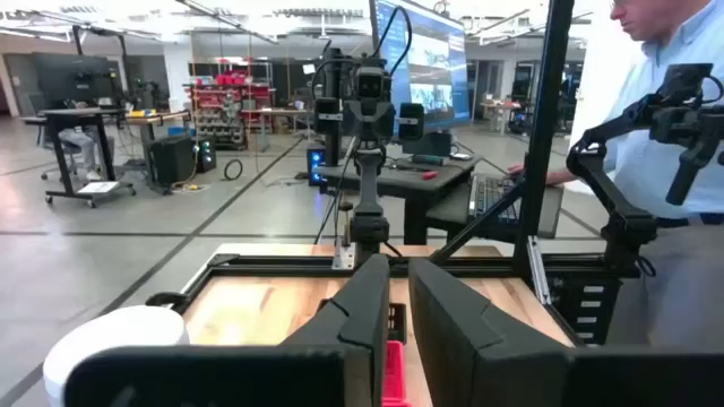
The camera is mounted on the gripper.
**Please identify which of the point at x=434, y=78 and the point at x=535, y=318 is nearest the camera. Format: JSON**
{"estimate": "point at x=535, y=318"}

**Estimate how far the point at x=166, y=52 lies from the point at x=301, y=23 in the physical scene. Measure in m. Format: JSON**
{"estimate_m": 1.44}

**Find the distance between the point at x=259, y=196 and the point at x=238, y=213. Measure in m. Format: JSON**
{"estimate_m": 0.31}

